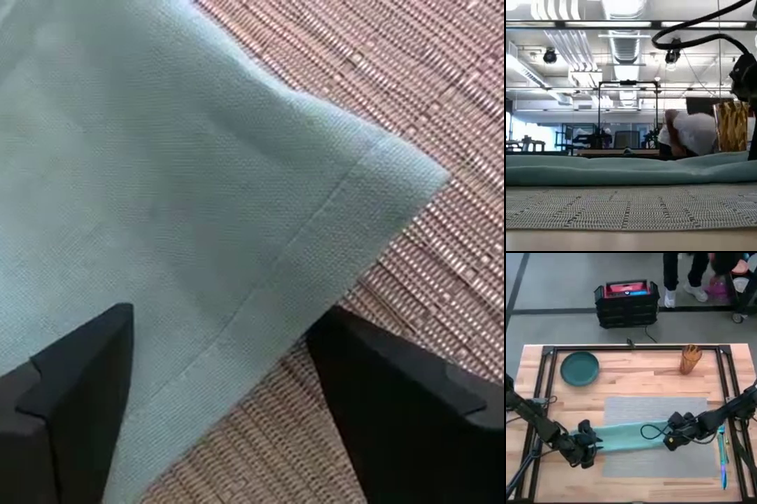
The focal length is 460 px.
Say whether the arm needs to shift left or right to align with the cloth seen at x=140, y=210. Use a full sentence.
Relative to the end effector, the cloth seen at x=140, y=210 falls on the left.

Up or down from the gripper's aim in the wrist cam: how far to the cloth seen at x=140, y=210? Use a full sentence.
Relative to where the jaws point in the wrist view, the cloth seen at x=140, y=210 is 23 mm up.

